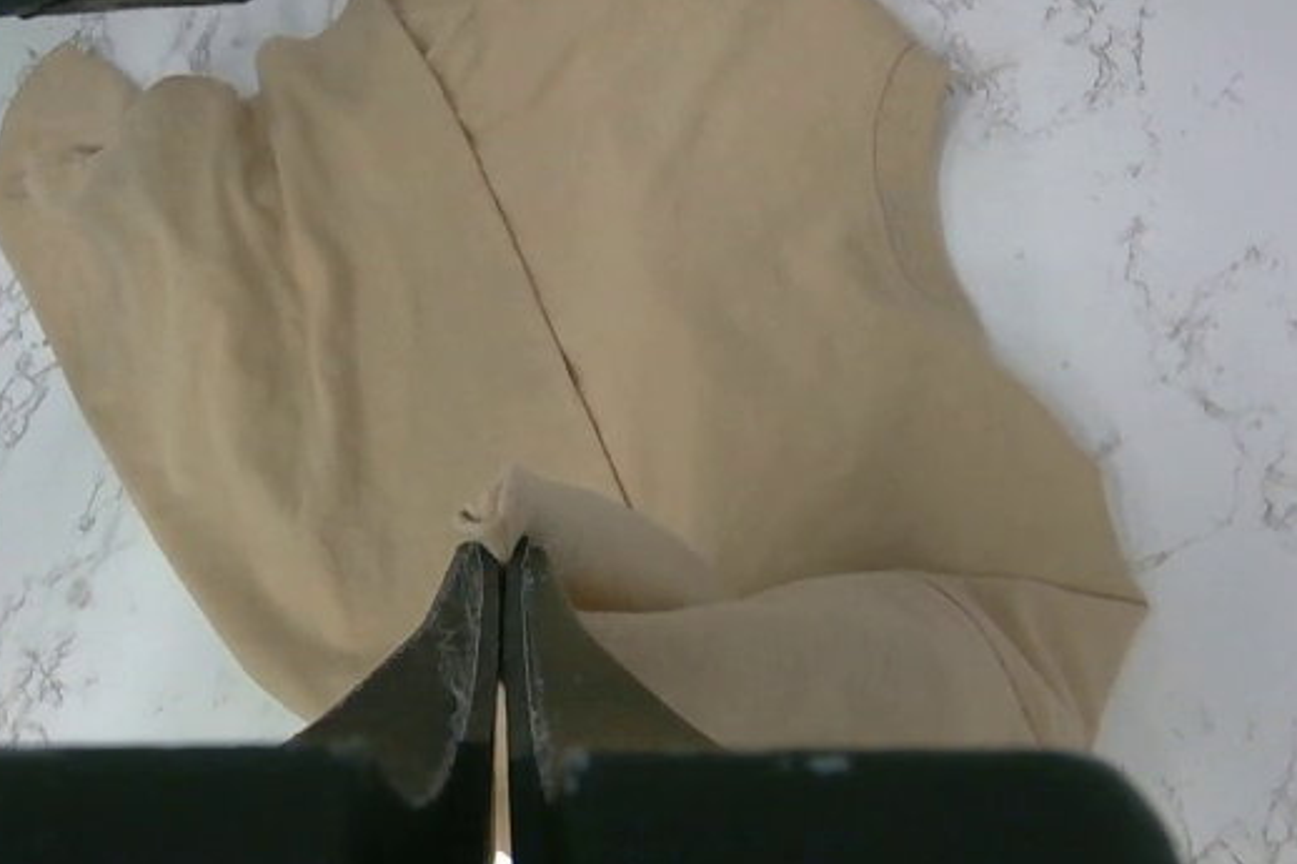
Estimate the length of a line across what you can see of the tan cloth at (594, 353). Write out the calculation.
True size ≈ 31.3 cm
Edge pixels: (177, 565), (932, 182)
Size in pixels = √((932 - 177)² + (565 - 182)²) = 847 px
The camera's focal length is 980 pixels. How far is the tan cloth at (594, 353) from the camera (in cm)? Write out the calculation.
Distance from the camera = focal length × true size / size in pixels = 980 × 31.3 / 847 = 36.2 cm
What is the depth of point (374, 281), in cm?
39.7
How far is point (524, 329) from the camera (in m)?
0.367
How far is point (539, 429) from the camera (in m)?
0.354
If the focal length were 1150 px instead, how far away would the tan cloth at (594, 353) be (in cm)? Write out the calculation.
Distance from the camera = focal length × true size / size in pixels = 1150 × 31.3 / 847 = 42.5 cm
